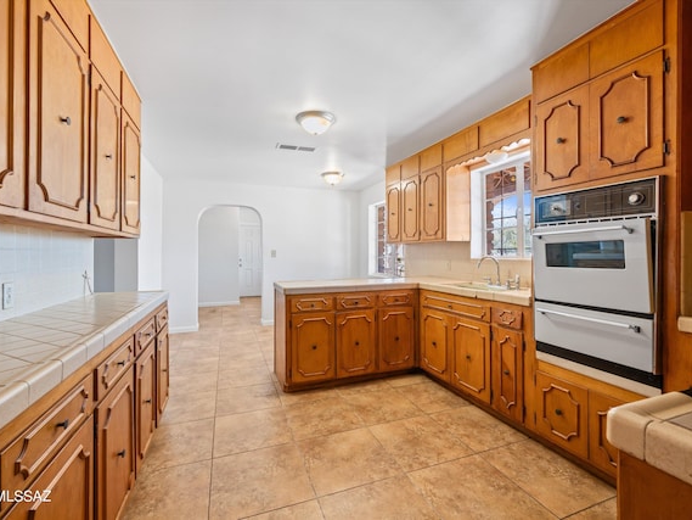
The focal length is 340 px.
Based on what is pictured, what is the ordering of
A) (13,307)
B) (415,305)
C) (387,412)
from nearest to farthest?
(13,307) → (387,412) → (415,305)

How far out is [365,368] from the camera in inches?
123

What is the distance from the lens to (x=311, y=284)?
120 inches

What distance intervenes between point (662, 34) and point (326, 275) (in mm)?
5301

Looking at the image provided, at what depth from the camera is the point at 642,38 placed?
5.45 ft

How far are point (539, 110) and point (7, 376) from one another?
2737 mm

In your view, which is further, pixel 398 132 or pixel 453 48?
pixel 398 132

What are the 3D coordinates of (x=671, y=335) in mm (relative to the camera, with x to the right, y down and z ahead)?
(1463, 339, 1565)

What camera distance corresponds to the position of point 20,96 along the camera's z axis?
111cm

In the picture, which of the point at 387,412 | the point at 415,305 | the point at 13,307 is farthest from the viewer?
the point at 415,305

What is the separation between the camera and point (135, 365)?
1672 mm

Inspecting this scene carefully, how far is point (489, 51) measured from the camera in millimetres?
2039

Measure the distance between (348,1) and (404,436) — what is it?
2547mm

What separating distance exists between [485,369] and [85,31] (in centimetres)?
318

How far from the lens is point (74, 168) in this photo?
1517mm

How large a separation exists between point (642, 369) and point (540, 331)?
0.53 m

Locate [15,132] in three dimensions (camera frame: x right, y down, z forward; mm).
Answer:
(-1106, -427, 1084)

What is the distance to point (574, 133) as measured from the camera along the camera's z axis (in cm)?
195

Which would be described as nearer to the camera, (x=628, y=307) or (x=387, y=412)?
(x=628, y=307)

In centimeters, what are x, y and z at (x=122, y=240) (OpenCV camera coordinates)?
(-260, -23, 381)

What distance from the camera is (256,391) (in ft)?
9.76

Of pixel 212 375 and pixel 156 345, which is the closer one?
pixel 156 345

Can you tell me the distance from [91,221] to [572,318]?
8.69ft
